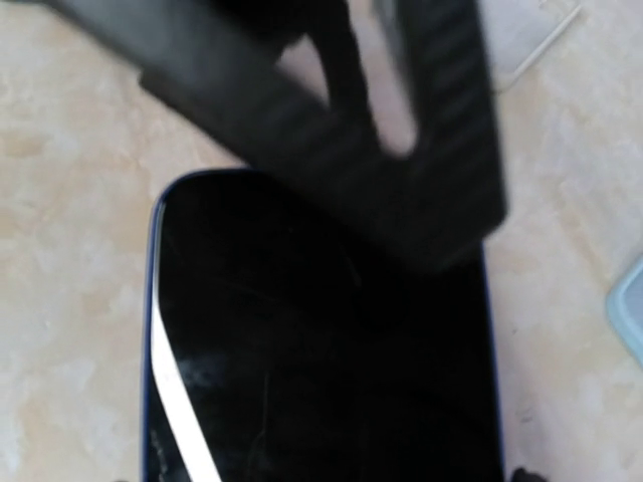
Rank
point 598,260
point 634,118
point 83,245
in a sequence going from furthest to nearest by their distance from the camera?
point 634,118
point 598,260
point 83,245

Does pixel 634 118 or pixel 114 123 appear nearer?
pixel 114 123

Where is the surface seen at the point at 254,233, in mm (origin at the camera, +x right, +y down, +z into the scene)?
(-13, -2, 108)

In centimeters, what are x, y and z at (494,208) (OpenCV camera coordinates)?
(2.3, -0.4, 6.5)

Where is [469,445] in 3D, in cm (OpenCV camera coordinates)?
(3.1, 4.1, 9.6)

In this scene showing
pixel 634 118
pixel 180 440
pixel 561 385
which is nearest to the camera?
pixel 180 440

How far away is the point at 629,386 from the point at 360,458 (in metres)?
0.175

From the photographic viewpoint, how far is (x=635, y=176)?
270 mm

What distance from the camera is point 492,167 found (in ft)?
0.207

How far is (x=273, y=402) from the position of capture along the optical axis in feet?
0.314

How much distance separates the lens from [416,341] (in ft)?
0.340

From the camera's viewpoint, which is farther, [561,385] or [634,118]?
[634,118]

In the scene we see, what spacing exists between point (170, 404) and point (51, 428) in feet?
0.283

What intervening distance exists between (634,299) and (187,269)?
0.220 m

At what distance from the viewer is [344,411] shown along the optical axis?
0.319 feet

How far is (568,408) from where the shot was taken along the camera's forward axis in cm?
19.5

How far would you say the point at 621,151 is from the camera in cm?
27.7

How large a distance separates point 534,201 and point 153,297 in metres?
0.202

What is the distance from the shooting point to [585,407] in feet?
0.647

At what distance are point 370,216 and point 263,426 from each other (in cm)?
5.2

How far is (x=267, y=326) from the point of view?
0.102 m

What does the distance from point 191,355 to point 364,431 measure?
3.7cm
